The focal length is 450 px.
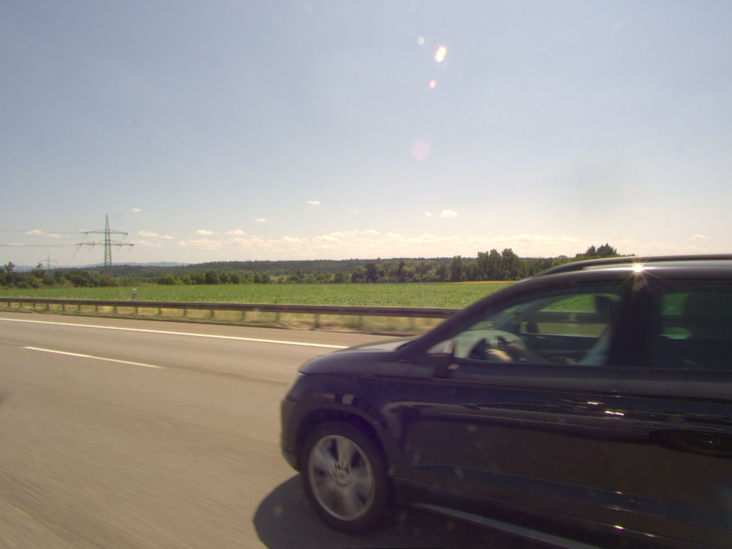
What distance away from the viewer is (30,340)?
519 inches

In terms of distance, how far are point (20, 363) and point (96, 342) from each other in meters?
3.30

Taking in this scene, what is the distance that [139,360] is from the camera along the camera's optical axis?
372 inches

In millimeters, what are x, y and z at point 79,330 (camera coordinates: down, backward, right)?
(1846, -15971, -9721)

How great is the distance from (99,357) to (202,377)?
149 inches

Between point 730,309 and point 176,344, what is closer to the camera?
point 730,309

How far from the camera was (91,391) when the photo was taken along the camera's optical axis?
6631 millimetres

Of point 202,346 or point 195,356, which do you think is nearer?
point 195,356

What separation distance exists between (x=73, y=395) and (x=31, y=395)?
2.02 feet

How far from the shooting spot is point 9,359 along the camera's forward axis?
9.78m

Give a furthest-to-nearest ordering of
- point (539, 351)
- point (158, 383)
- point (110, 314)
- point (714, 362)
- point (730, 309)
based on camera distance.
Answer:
point (110, 314), point (158, 383), point (714, 362), point (539, 351), point (730, 309)

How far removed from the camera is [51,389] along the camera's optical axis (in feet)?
22.7

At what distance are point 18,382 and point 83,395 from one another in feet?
5.65

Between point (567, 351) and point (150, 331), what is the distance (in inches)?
602

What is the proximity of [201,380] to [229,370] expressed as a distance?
0.92 metres

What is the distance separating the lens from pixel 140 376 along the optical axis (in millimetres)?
7712

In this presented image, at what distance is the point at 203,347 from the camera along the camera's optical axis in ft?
36.9

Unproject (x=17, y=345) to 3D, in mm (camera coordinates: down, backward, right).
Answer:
(1748, -12088, -8903)

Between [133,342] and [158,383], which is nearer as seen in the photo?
[158,383]

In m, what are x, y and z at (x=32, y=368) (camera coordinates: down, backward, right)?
(1.66, -8.58, -6.07)

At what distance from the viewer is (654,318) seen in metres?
1.96

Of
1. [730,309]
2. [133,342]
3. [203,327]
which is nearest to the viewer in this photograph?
[730,309]

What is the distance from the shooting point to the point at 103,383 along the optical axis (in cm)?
722
